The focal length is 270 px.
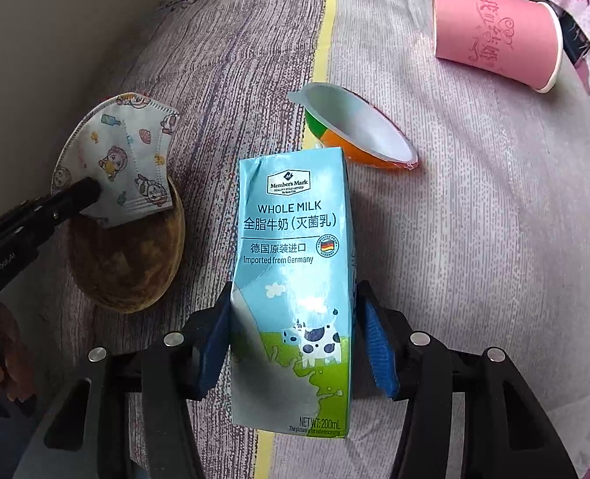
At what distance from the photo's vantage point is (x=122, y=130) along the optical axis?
0.13 metres

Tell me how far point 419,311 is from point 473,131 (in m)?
0.11

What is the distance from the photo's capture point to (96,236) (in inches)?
6.64

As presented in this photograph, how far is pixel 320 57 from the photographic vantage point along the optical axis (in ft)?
0.55

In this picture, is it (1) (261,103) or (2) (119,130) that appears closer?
(2) (119,130)

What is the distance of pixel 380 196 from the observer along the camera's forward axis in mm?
142

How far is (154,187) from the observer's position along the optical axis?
0.15 metres

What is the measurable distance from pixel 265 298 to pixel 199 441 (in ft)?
0.46

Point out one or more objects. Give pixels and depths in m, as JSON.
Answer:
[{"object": "pink paper cup", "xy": [496, 38], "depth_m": 0.091}, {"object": "round wooden bowl", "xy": [135, 258], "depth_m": 0.170}, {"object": "small plastic cup", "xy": [355, 131], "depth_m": 0.151}, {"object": "light blue milk carton", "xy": [294, 289], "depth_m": 0.101}]

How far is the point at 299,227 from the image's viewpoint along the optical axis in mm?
105

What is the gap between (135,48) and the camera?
0.26 metres

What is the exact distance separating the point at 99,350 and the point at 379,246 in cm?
13.4

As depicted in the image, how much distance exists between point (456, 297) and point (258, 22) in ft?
0.92

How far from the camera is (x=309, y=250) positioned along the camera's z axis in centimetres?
10.2

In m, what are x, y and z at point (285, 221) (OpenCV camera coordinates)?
(-0.004, -0.007, 0.107)

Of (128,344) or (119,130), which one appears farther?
(128,344)

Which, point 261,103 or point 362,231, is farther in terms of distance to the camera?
point 261,103

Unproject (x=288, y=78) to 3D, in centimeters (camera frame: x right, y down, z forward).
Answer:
(-0.5, -11.8, 17.3)
